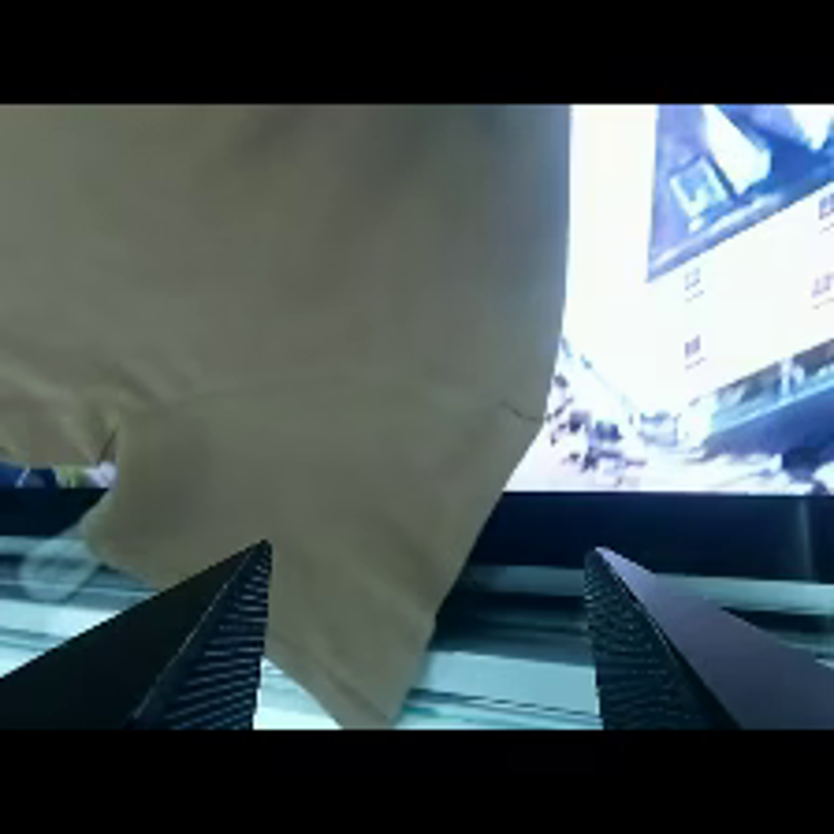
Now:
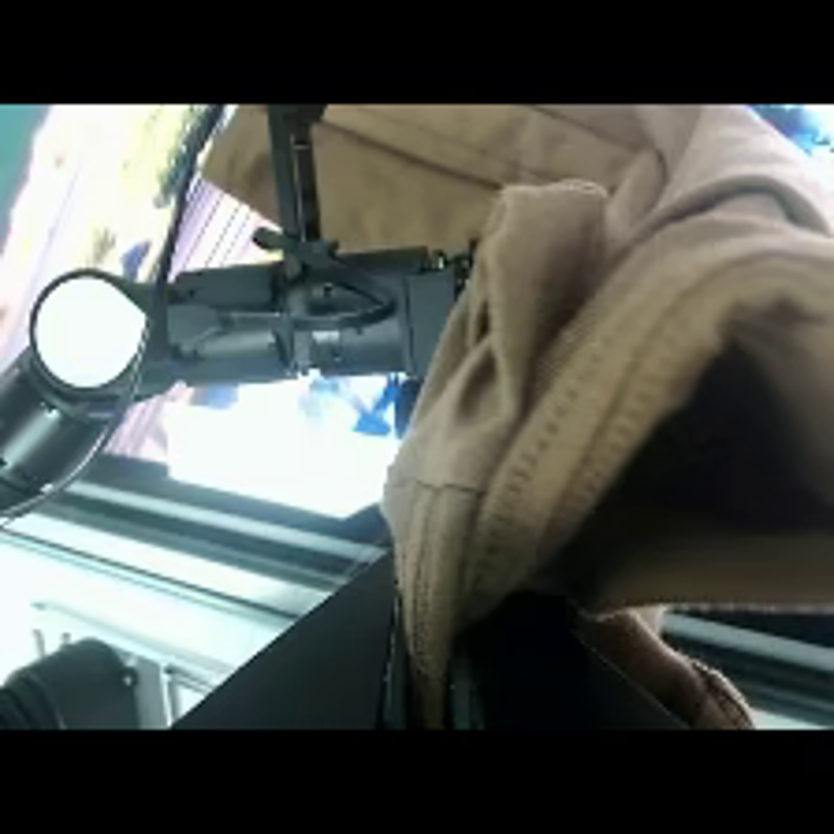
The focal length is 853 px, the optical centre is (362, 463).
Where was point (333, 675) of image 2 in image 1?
on the gripper
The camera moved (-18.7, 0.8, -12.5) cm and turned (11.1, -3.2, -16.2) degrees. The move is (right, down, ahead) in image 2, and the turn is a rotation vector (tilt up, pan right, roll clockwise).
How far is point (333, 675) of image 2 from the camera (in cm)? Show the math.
Match in image 1: it moves with the camera, so can't triangulate
Depth ≈ 11.5 cm
